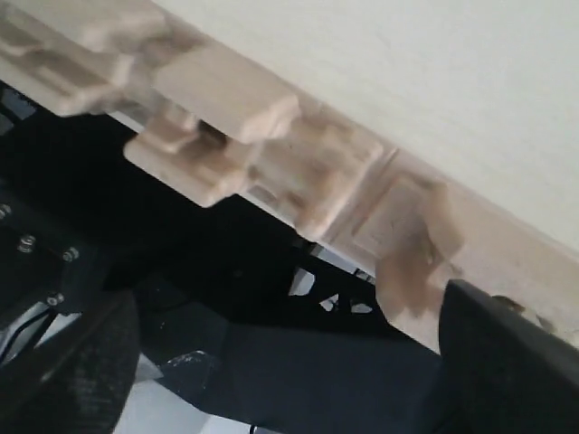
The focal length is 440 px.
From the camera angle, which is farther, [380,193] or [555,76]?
[380,193]

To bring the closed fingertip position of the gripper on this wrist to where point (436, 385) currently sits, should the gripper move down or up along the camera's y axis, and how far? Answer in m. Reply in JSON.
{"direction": "down", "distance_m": 0.084}

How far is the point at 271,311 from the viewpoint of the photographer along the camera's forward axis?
0.384 m

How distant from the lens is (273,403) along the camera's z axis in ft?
1.233

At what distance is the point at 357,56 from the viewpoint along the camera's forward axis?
0.220 meters

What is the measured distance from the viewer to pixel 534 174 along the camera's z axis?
21.6 centimetres

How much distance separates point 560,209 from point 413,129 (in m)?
0.080

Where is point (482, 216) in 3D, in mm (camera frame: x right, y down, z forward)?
(96, 9, 221)

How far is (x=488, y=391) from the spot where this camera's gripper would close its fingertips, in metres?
0.051

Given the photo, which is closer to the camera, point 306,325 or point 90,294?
point 90,294

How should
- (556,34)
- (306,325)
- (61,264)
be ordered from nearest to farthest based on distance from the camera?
(556,34)
(61,264)
(306,325)

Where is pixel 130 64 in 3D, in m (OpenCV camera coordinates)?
(-0.083, -0.070, 0.235)

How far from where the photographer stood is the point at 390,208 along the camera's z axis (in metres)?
0.241

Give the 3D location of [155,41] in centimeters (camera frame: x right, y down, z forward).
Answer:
(-7.0, -8.3, 23.7)

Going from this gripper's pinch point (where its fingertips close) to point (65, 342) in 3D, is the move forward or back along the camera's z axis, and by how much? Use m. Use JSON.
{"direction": "back", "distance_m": 0.030}

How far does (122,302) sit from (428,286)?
16.5cm

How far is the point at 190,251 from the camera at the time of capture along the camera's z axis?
1.329ft

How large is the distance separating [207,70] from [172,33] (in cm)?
4.9

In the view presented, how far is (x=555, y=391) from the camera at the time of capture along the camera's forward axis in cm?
7.1

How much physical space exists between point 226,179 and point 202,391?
275 millimetres

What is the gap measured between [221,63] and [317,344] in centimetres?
21.3

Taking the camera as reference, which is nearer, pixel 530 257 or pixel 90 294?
pixel 530 257

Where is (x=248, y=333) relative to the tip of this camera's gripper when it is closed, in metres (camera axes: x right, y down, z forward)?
(-0.032, 0.079, 0.249)

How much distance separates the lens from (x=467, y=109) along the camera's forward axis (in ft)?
0.703

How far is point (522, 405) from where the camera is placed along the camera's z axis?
0.262ft

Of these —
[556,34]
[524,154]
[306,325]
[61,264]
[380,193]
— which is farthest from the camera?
[306,325]
